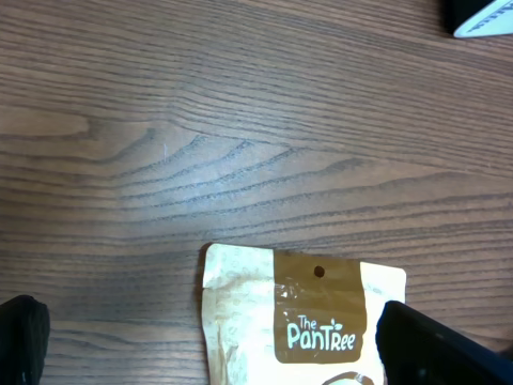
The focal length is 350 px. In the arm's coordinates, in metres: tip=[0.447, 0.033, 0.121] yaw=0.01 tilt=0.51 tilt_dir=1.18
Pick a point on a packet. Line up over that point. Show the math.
Packet: pixel (292, 306)
Where the gripper would land: (165, 247)
Gap right in the image ≈ 0.076 m
Gap up in the image ≈ -0.035 m
Image right, in the arm's axes = (cos(yaw), sin(yaw)) = (cos(0.01), sin(0.01)) = (1.000, 0.010)
Image up, in the arm's axes = (-sin(yaw), cos(yaw)) = (-0.010, 1.000)
Move = gap right · image right + gap up · image up = 0.076 · (1.000, 0.010) + (-0.035) · (-0.010, 1.000) = (0.076, -0.034) m
Goal = tip + move = (0.447, 0.033) + (0.076, -0.034) = (0.523, -0.001) m
Length of the move = √(0.076² + (-0.034)²) = 0.083 m
Lined up before the move (within 0.02 m)? 0.083 ≥ 0.02, so no
